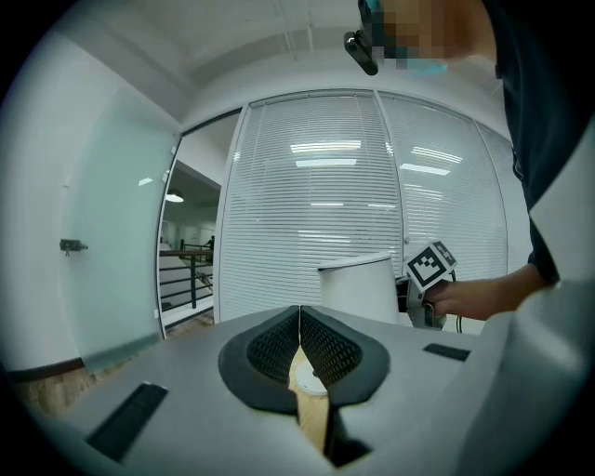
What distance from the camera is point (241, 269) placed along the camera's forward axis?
84.5cm

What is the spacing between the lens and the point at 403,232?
69.0 cm

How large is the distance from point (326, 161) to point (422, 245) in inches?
30.83

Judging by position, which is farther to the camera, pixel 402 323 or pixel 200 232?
pixel 200 232

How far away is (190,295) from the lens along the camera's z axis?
188.2cm

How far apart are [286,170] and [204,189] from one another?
2532 mm

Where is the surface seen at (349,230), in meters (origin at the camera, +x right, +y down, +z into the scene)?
(0.282, -0.040, 0.762)

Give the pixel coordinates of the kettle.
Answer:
(358, 288)

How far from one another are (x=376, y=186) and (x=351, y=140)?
14.52 inches

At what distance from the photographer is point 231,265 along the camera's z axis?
859 mm

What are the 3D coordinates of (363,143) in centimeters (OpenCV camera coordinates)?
(42.9, -63.0, 79.1)

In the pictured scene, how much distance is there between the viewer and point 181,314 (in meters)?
1.573

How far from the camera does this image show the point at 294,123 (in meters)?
0.899

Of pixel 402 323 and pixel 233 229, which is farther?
pixel 233 229

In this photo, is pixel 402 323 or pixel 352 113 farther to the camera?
pixel 352 113

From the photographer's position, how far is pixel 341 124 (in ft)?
2.725

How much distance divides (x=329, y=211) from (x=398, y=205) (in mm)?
418

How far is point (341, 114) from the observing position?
838 millimetres
